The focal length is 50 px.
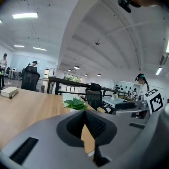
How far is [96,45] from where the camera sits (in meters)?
2.827

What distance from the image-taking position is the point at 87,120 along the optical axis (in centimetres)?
8.9

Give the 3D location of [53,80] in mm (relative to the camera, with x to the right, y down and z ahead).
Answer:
(-527, -66, 767)

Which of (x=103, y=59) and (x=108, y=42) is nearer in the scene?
(x=108, y=42)

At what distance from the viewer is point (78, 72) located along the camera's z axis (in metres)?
7.002

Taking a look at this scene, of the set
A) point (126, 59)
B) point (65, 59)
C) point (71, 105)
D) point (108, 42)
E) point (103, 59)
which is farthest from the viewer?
point (65, 59)

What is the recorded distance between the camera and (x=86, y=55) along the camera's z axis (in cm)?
433.5

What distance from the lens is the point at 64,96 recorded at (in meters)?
0.622

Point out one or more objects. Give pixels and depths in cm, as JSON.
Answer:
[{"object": "plant", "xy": [76, 104], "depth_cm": 32.8}]

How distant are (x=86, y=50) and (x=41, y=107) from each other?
446.8 cm

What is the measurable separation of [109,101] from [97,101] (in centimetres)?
33.6

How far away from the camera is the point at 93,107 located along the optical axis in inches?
37.07

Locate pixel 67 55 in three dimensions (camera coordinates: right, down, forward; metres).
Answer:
(-1.801, -3.061, 4.739)

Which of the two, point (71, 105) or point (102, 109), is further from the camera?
point (102, 109)

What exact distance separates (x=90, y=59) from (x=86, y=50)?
140.6cm

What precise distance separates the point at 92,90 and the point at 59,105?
0.735 meters

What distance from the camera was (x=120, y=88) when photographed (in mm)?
6136

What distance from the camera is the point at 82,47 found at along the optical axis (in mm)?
3258
